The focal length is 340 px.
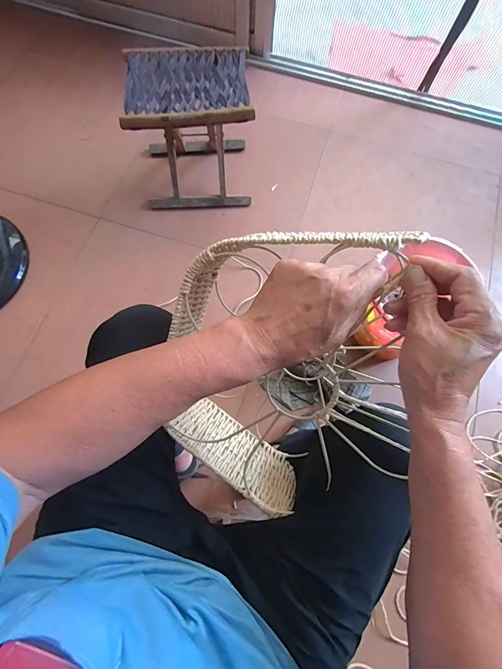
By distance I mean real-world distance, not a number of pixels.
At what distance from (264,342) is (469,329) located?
169 millimetres

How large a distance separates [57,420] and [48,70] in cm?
151.8

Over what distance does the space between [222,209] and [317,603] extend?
983mm

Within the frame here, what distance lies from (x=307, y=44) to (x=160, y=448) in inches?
72.91

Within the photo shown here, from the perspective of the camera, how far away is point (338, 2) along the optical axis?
1408 millimetres

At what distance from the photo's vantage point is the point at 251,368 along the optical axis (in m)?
0.30

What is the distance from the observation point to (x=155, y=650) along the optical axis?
0.28 meters

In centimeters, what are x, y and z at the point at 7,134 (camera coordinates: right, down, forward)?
(-88.1, -72.4, 122.4)

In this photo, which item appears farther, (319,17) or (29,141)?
(319,17)

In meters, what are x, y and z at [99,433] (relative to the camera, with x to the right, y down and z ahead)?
(-0.124, 0.081, 0.276)

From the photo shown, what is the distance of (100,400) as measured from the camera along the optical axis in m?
0.28

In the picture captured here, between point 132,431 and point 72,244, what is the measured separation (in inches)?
35.70

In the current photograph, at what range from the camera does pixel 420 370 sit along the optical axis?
11.24 inches

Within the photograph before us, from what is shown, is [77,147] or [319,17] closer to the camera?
[77,147]

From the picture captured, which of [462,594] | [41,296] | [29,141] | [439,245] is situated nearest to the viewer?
[462,594]

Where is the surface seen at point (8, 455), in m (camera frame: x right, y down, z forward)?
(-0.184, 0.092, 0.256)

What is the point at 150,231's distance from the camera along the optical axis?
40.76 inches

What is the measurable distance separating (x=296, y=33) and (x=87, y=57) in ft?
2.98

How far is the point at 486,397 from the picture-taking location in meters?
0.90

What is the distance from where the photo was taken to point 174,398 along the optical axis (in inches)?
11.48

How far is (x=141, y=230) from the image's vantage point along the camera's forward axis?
1038mm

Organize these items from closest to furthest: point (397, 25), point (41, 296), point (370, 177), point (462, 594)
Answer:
point (462, 594)
point (41, 296)
point (370, 177)
point (397, 25)

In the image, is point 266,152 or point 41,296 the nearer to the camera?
point 41,296
